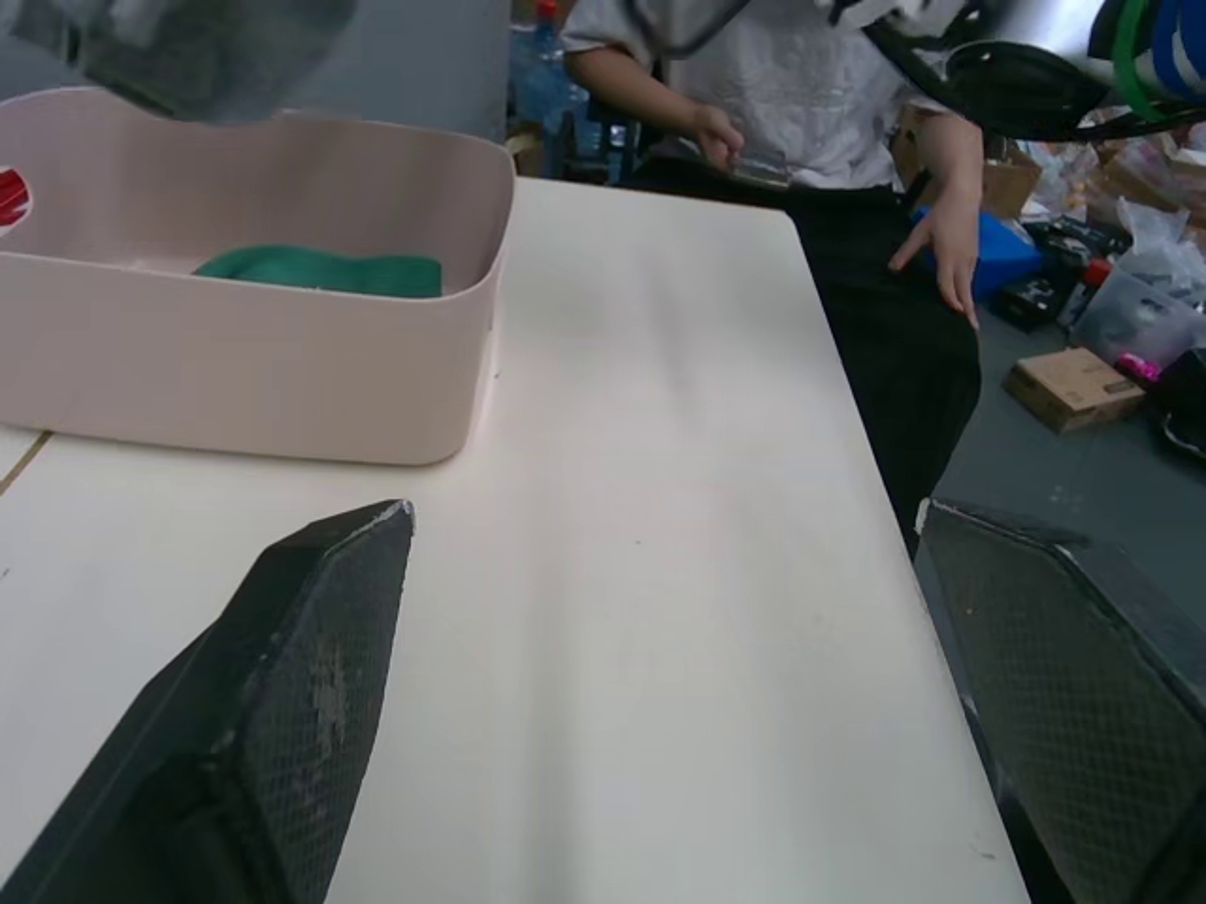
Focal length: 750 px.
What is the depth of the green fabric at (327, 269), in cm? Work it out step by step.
Physical span ≈ 11.4 cm
Opposite edges: (212, 260), (441, 279)
Apparent span = √((441 − 212)² + (279 − 260)²) = 230 px
Depth = focal length × physical span ÷ apparent span = 750 × 11.4 ÷ 230 = 37.2 cm
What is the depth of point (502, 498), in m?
0.344
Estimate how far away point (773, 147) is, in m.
1.009
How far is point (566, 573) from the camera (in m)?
0.313
